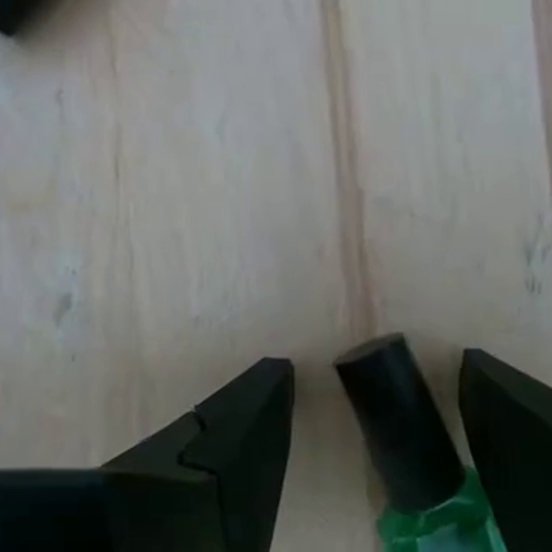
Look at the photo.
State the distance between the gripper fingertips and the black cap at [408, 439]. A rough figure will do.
2 cm.

